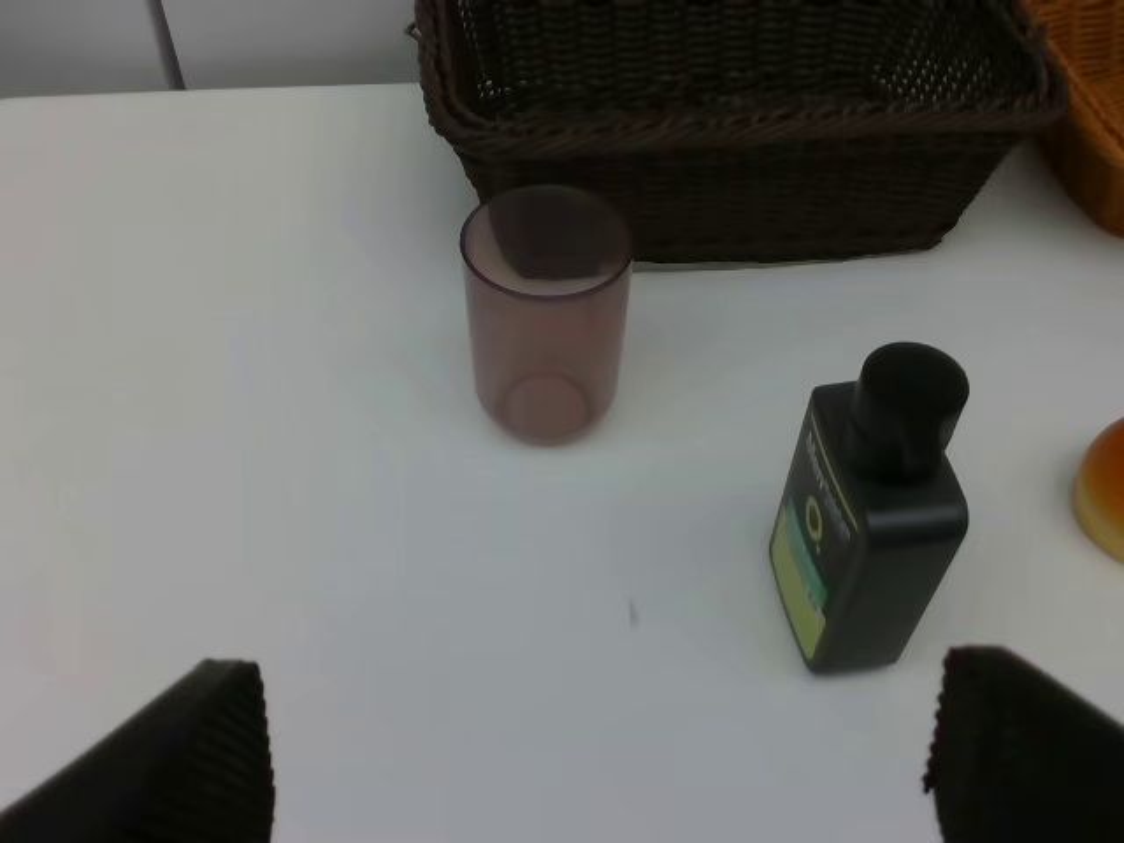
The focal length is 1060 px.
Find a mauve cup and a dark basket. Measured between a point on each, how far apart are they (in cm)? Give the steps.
Mauve cup: at (548, 250), depth ~ 43.8 cm
Dark basket: at (750, 130), depth ~ 46.2 cm
Difference across the image ~ 10.3 cm
Depth difference = 46.2 - 43.8 = 2.4 cm
Distance = sqrt(difference across the image**2 + depth difference**2) = sqrt(10.3**2 + 2.4**2) = 10.6 cm
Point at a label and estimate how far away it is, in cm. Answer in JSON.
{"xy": [817, 527], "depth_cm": 37.3}
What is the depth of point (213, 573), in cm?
42.5
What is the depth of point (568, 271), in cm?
44.0
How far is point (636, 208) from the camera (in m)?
0.50
